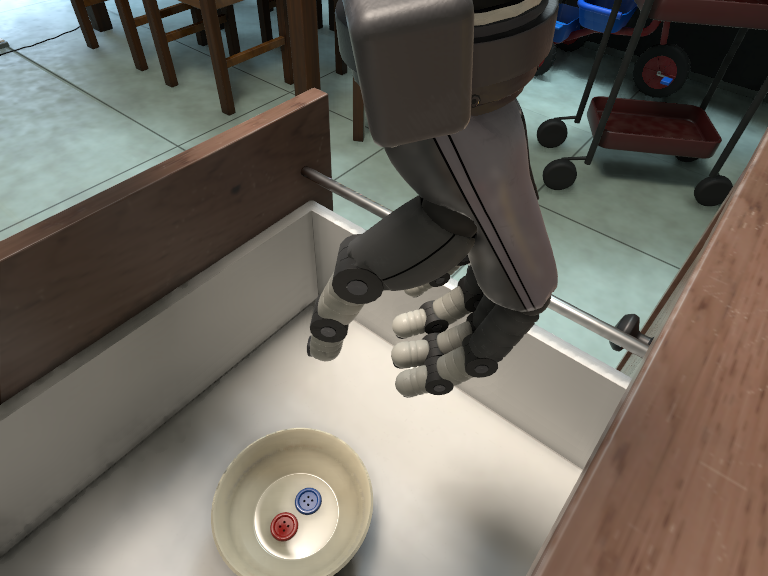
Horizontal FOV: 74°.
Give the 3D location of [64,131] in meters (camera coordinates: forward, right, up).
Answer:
(1.898, -1.183, 0.579)

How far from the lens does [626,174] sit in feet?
6.07

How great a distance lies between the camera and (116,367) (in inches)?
15.11

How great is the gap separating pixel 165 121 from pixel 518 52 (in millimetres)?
2116

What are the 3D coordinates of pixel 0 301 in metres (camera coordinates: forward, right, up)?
(0.302, -0.226, -0.008)

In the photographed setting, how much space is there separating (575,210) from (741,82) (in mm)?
1307

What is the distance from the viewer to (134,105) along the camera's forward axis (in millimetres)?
2048

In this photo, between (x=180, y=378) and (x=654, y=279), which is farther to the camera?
(x=654, y=279)

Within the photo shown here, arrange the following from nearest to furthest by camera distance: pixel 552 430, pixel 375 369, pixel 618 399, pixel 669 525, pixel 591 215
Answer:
1. pixel 669 525
2. pixel 618 399
3. pixel 552 430
4. pixel 375 369
5. pixel 591 215

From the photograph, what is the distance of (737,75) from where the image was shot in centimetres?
228.0

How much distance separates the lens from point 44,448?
36.6 centimetres

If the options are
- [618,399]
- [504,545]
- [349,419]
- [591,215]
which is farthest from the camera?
[591,215]

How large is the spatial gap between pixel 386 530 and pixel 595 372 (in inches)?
8.00

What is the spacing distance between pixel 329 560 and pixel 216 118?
1.94m

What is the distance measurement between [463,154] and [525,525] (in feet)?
1.17

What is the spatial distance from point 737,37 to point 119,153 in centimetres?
207.4

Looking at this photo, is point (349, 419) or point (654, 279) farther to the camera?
point (654, 279)

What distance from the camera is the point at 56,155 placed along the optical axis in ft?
5.88

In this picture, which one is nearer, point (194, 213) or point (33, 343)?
point (33, 343)

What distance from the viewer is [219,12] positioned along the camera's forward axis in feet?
8.33

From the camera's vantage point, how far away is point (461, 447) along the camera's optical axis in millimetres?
457

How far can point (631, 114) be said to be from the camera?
1.80 meters

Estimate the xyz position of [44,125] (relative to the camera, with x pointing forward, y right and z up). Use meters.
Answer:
(1.921, -1.272, 0.609)
